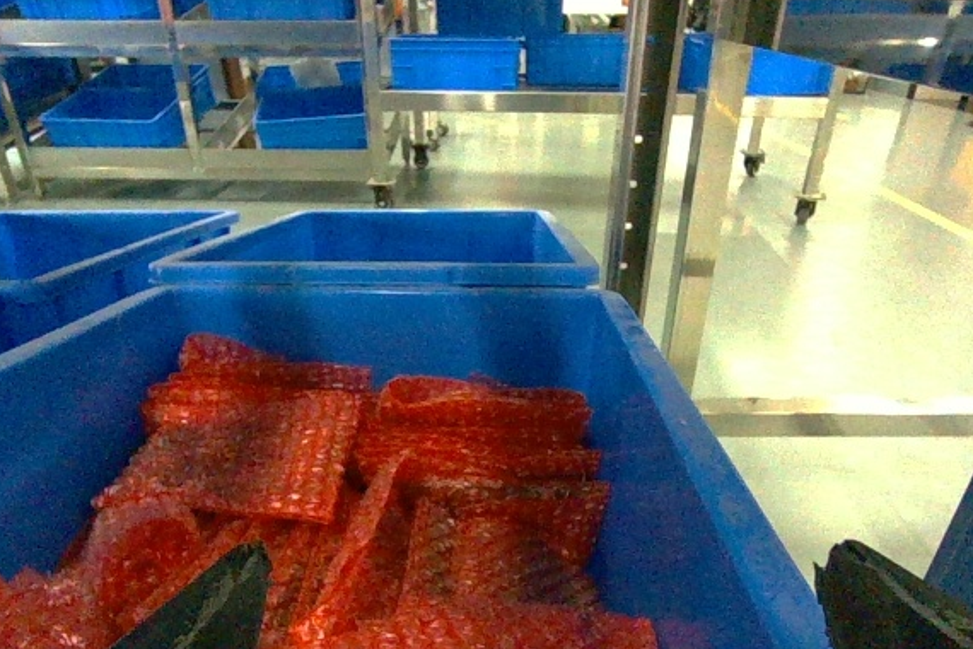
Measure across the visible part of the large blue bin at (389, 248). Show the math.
Actual size ≈ 35.2 cm
Edge pixels: (195, 248), (584, 248)
Apparent size = 584 - 195 = 389 px
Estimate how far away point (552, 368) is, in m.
0.524
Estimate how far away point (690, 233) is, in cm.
75.1
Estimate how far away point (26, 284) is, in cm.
53.2
